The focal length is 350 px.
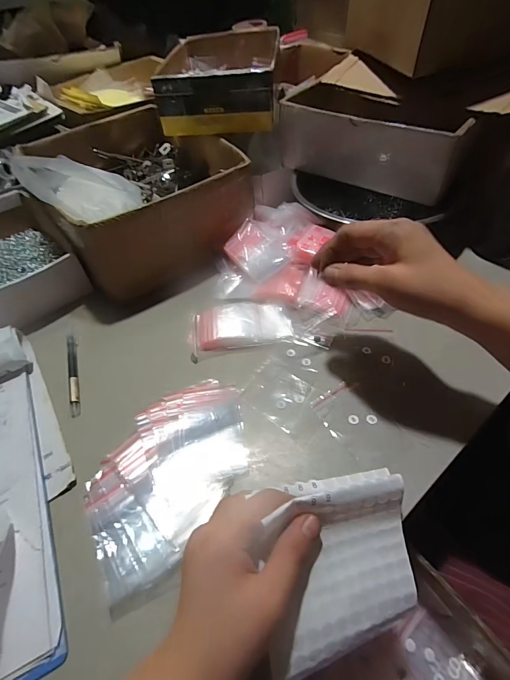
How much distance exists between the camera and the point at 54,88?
74.7 centimetres

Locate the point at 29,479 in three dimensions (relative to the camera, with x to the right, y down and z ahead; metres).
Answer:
(-0.215, 0.133, 0.333)

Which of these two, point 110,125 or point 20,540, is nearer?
point 20,540

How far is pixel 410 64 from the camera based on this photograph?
429 millimetres

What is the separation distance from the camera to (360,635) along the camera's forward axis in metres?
0.258

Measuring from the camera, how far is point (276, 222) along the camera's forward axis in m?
0.525

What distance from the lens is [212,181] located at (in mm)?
449

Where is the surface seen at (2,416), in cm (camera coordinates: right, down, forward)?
(-27.0, 8.2, 37.5)

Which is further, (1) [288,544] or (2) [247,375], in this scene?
(2) [247,375]

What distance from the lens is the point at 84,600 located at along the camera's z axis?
27.1 cm

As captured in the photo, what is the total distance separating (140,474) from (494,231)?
534mm

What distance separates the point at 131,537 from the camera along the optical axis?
29.2 cm

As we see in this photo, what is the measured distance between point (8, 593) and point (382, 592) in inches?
11.55

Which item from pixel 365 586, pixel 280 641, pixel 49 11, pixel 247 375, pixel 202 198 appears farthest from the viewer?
pixel 49 11

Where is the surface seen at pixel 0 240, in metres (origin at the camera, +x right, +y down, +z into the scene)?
(-0.427, -0.167, 0.588)

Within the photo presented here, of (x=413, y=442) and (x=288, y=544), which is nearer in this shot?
(x=288, y=544)

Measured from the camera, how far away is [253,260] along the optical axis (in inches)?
18.61

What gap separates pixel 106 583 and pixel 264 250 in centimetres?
39.3

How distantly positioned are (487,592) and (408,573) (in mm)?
196

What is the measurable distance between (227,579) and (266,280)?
13.16 inches

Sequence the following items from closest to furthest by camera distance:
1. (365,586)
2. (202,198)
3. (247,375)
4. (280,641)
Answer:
(280,641) < (365,586) < (247,375) < (202,198)

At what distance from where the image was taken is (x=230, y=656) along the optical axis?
0.663ft

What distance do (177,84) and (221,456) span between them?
51.1cm
